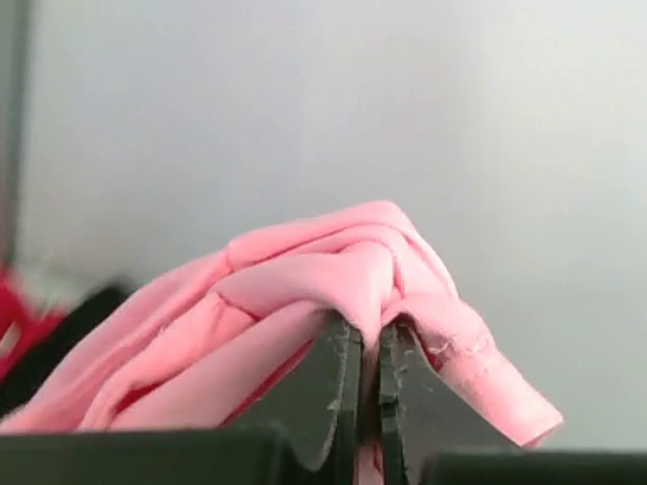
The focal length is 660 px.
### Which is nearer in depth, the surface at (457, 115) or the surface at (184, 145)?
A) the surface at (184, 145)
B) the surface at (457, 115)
B)

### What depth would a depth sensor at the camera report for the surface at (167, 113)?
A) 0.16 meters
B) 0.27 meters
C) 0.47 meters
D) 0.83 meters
C)

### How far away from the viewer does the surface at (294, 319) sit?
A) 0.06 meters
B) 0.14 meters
B)

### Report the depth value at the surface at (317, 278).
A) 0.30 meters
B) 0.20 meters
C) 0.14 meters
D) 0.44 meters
C)

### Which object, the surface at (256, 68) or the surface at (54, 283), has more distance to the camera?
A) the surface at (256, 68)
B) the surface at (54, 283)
B)

